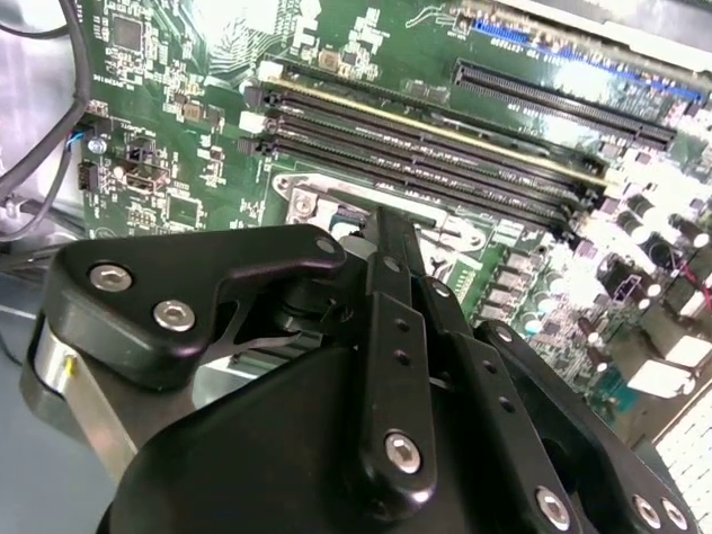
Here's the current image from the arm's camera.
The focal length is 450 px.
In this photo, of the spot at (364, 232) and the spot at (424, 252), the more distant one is the spot at (424, 252).
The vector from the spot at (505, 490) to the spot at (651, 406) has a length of 21 centimeters.
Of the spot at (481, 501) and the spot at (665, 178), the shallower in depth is the spot at (481, 501).
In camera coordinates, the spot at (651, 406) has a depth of 23 centimeters.
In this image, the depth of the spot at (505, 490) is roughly 7 centimeters.
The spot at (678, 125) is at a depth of 18 centimeters.
